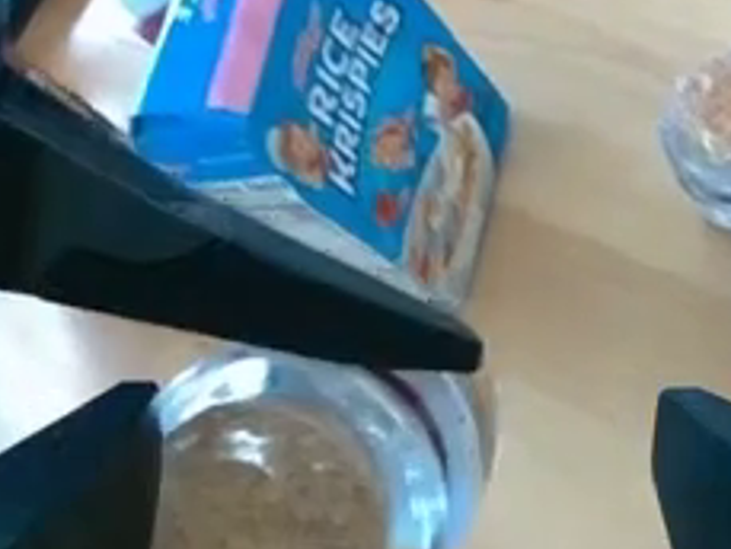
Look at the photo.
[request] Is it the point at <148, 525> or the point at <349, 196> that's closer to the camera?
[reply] The point at <148, 525>
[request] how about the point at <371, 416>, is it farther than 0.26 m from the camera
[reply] No
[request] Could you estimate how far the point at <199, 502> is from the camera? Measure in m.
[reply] 0.116 m
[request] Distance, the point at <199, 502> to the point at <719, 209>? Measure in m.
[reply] 0.190 m
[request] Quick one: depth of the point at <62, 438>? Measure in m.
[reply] 0.088 m
